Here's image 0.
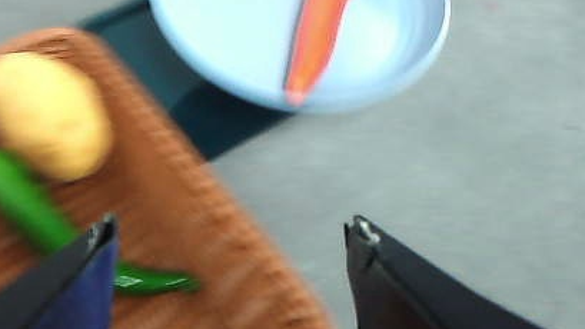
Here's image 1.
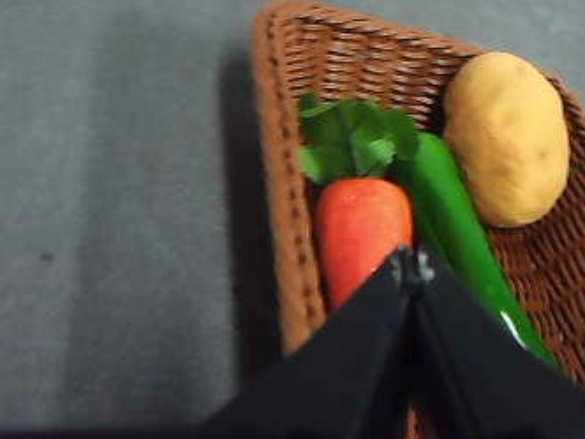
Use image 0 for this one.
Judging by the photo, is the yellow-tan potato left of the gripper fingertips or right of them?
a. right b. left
b
